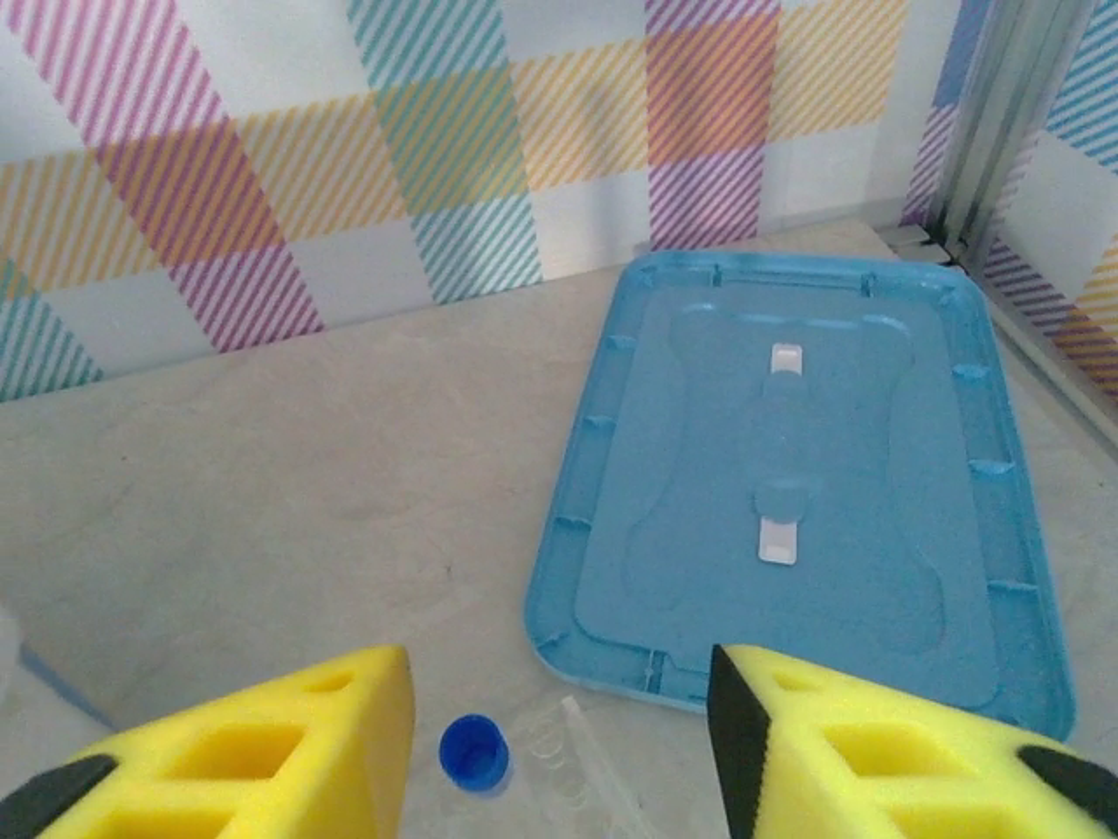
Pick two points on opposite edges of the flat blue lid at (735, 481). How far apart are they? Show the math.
Actual span: about 24.9 cm
Edges: (562, 468), (1035, 504)
Span in the image = sqrt((1035 - 562)^2 + (504 - 468)^2) = 474 px
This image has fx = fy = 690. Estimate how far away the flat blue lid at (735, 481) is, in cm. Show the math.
Depth = focal length * actual span / span in the image = 690 * 24.9 / 474 = 36.2 cm
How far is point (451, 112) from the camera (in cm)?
43.7
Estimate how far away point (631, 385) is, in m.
0.448
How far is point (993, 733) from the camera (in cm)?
6.6
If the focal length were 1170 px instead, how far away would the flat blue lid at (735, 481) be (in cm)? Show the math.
Depth = focal length * actual span / span in the image = 1170 * 24.9 / 474 = 61.5 cm
